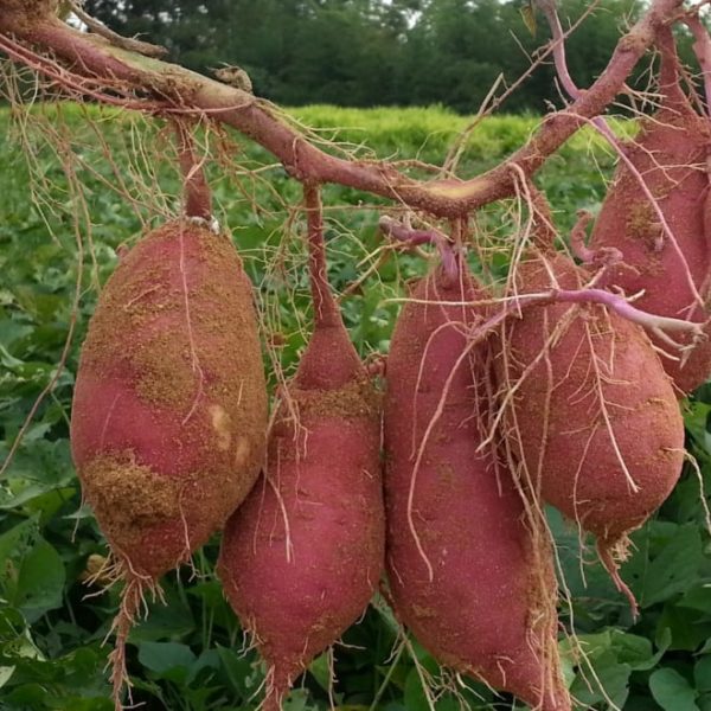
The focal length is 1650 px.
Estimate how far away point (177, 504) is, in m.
0.668
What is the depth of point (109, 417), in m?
0.669
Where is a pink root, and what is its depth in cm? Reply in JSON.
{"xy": [615, 575], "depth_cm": 73.1}
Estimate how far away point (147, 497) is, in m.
0.663
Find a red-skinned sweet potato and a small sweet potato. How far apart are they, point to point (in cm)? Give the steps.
Red-skinned sweet potato: at (167, 405), depth ≈ 66.8 cm
Small sweet potato: at (311, 508), depth ≈ 70.9 cm
Difference in the image plane ≈ 7.3 cm
Depth difference = 70.9 − 66.8 = 4.1 cm
Total distance = √(difference in the image plane² + depth difference²) = √(7.3² + 4.1²) = 8.4 cm
